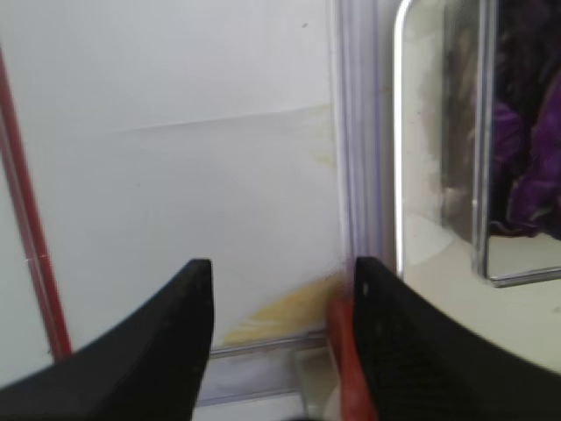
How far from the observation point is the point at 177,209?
22.3 cm

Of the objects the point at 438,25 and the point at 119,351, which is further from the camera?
the point at 438,25

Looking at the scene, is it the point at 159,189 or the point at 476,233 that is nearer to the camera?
the point at 476,233

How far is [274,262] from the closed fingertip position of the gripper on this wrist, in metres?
0.114

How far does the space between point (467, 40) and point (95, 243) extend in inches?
8.06

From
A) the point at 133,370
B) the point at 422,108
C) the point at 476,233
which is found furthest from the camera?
the point at 422,108

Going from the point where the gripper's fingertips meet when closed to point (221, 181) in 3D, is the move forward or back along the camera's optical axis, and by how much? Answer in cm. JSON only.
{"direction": "forward", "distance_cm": 10.0}

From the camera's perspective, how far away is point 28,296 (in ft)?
0.753

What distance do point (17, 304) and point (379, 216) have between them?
19.8cm

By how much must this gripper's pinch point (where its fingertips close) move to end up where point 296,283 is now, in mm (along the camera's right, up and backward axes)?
(7, -24, -118)

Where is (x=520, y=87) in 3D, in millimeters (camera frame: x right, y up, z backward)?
(107, 46, -193)

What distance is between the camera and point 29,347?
0.778 ft

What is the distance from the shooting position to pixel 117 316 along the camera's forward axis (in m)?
0.236

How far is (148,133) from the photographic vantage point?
8.35 inches

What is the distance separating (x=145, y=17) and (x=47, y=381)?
6.90 inches

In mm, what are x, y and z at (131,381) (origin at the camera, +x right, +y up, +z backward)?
(-22, -27, -62)

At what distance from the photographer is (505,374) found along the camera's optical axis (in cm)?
6.3

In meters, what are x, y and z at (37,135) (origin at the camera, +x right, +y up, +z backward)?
(-0.118, 0.026, -0.209)

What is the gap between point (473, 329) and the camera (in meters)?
0.254

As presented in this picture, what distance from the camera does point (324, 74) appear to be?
0.691 feet

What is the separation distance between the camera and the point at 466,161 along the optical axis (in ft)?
0.660

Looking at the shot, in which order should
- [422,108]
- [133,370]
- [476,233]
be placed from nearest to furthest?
[133,370], [476,233], [422,108]

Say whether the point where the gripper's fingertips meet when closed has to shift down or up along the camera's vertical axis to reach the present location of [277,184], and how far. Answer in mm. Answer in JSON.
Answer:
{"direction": "up", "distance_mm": 31}

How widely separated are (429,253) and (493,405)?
0.194 m

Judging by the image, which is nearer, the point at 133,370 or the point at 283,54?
the point at 133,370

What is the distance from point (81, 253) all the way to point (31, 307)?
41 millimetres
